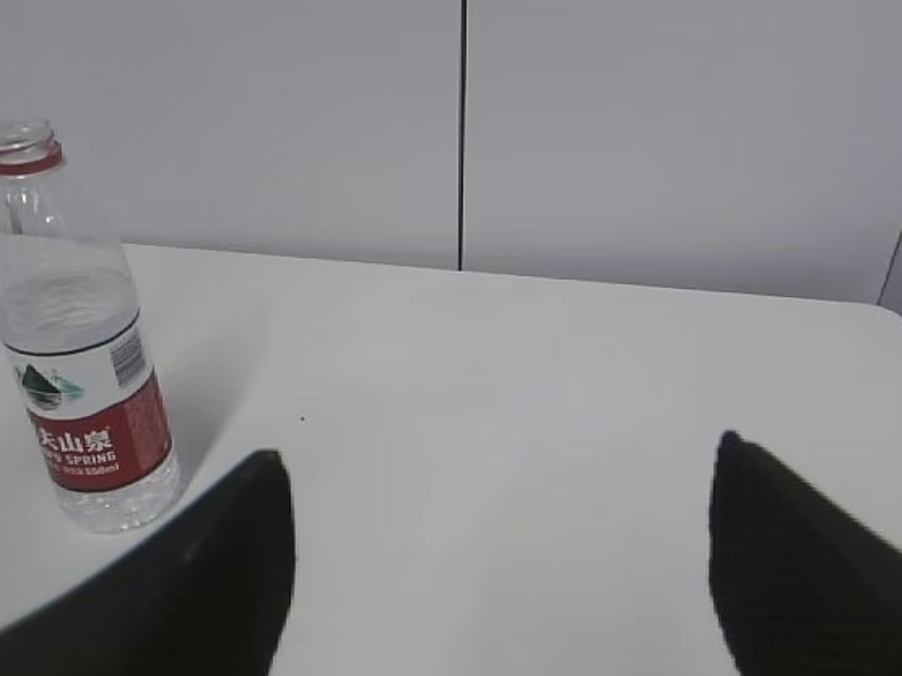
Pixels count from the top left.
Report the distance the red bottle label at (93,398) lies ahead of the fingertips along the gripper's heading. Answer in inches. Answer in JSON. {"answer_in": 9.5}
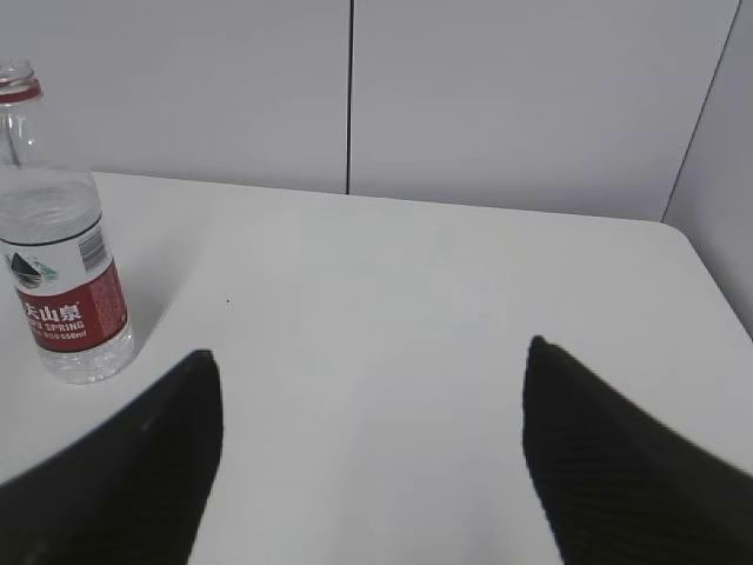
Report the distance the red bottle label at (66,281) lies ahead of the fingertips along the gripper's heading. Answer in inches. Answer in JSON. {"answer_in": 9.1}
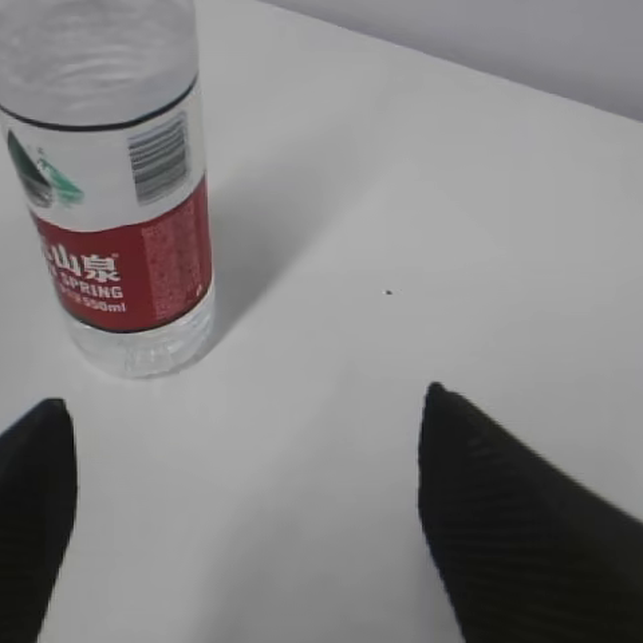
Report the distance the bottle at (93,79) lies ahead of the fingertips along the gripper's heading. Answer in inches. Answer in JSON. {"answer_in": 3.0}
